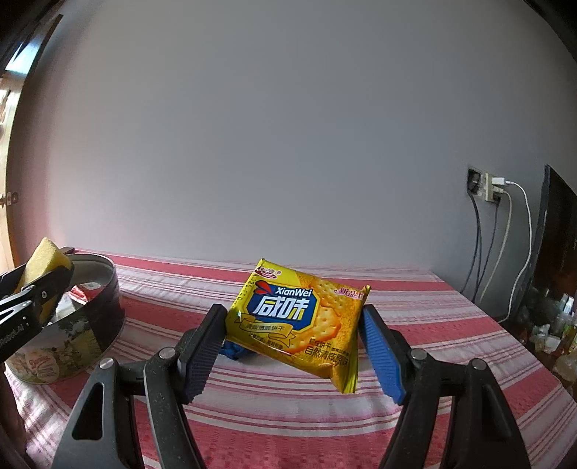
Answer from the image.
Find how much deeper the spot at 374,160 is than the striped cloth @ 289,418 in this image. Answer in meters. Digits only.
0.31

Along the viewing direction, how far away is the spot at 120,195, in meters? Digits only.
0.45

Quick sanity check: the spot at 138,110 more than 0.2m out from the camera? Reply YES or NO.
YES.

camera to the spot at 358,167 distance pls
Answer in meters. Digits only.
0.46

